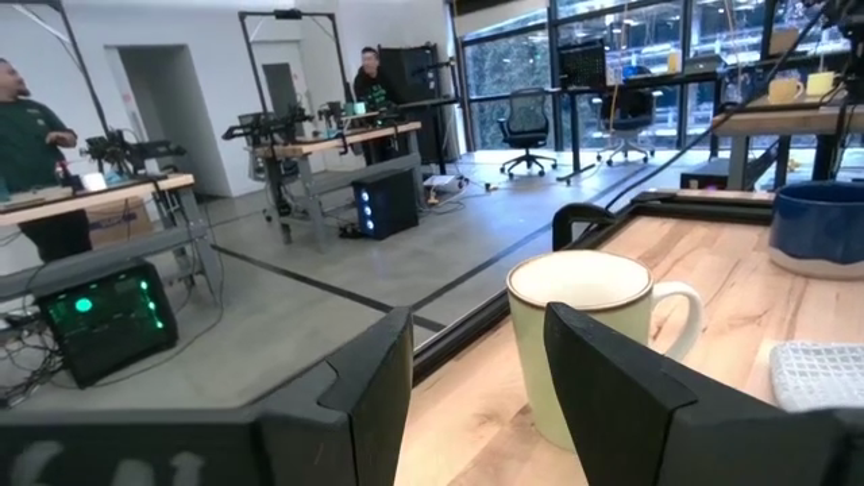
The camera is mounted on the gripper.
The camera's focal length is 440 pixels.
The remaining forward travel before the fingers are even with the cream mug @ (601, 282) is 160 mm.
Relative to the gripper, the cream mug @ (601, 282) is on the right.
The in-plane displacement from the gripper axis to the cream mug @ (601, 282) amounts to 95 mm right and 62 mm down.
